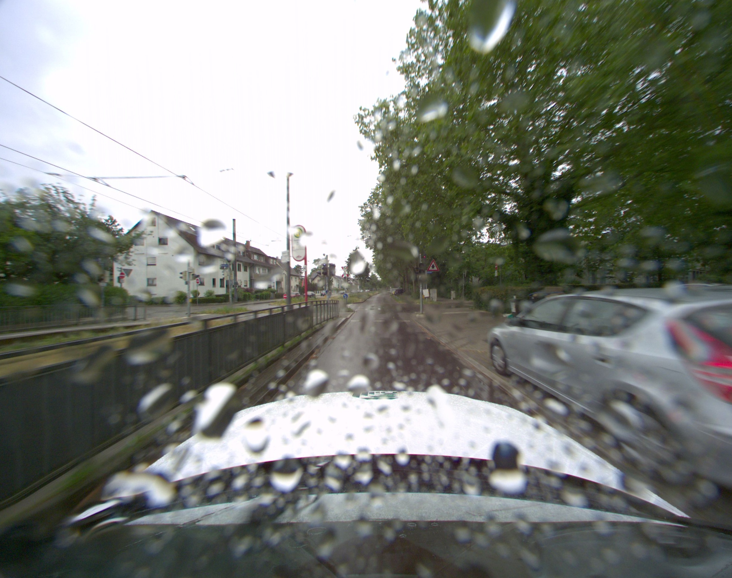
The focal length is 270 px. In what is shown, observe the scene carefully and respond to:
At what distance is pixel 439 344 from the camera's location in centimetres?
780

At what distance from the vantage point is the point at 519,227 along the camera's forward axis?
538 inches

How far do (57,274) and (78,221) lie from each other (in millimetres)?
4128

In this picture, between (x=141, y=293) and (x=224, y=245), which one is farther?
(x=224, y=245)

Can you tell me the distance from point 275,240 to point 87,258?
783 inches

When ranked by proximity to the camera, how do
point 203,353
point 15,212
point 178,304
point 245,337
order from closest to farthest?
point 203,353 < point 245,337 < point 15,212 < point 178,304

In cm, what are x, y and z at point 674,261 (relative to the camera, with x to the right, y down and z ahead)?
(3073, -257, 2775)

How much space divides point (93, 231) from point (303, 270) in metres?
19.2

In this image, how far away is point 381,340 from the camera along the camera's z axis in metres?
8.36

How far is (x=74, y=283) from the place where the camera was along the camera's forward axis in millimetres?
19350

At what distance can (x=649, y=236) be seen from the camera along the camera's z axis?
19334 mm

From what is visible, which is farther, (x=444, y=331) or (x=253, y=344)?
(x=444, y=331)

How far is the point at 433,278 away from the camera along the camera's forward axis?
1622 inches

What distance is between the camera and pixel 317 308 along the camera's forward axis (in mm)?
9896

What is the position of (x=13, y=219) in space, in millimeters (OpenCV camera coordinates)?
(-18681, -3498, 14309)

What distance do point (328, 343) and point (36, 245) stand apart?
2006 cm

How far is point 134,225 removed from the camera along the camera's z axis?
3655 cm

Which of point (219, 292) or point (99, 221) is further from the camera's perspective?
point (219, 292)

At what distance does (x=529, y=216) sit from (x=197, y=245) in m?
40.2

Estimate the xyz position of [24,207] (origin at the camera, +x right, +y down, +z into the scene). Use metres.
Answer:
(-19.61, -4.47, 15.50)

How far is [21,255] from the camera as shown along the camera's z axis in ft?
48.2

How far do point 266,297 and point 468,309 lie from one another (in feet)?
127

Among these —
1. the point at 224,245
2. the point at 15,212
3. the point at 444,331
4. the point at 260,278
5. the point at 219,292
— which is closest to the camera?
the point at 444,331
